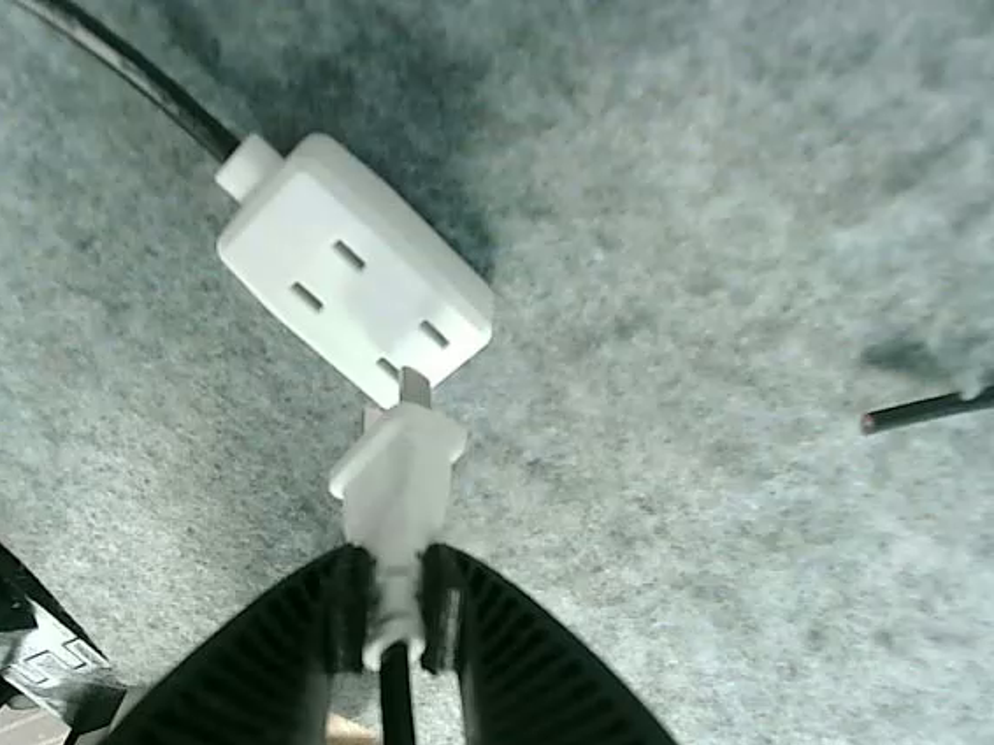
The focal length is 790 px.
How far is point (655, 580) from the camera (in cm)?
20.7
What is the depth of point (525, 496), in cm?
19.4
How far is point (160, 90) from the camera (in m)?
0.141
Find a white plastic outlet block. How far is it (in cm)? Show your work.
Pixel: (324, 241)
Edges: (235, 153), (453, 372)
Span in pixels = √((453 − 235)² + (372 − 153)²) = 309 px
True span ≈ 5.6 cm
Depth = focal length × true span / span in pixels = 790 × 5.6 / 309 = 14.3 cm
